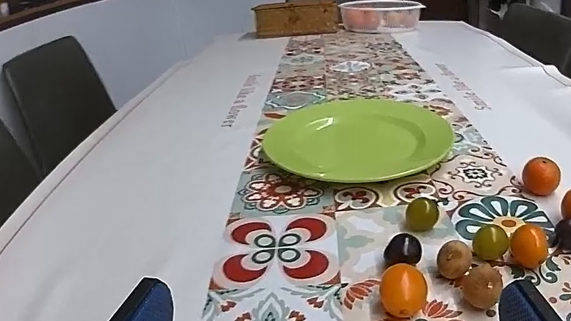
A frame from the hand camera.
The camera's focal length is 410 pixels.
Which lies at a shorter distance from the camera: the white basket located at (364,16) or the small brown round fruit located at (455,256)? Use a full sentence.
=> Of the two, the white basket located at (364,16) and the small brown round fruit located at (455,256), the one nearest the camera is the small brown round fruit.
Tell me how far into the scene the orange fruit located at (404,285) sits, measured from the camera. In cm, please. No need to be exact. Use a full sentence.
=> The camera is separated from the orange fruit located at (404,285) by 24 cm.
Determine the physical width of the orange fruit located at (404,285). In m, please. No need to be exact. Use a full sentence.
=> Measured across, the orange fruit located at (404,285) comes to 0.03 m.
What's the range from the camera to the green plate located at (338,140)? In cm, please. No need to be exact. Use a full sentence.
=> The green plate located at (338,140) has a depth from the camera of 48 cm.
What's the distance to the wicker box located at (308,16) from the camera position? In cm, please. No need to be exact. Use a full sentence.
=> The distance from the camera to the wicker box located at (308,16) is 114 cm.
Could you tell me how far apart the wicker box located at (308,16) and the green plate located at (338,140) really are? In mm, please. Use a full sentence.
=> The green plate located at (338,140) lies at a distance from the wicker box located at (308,16) of about 787 mm.
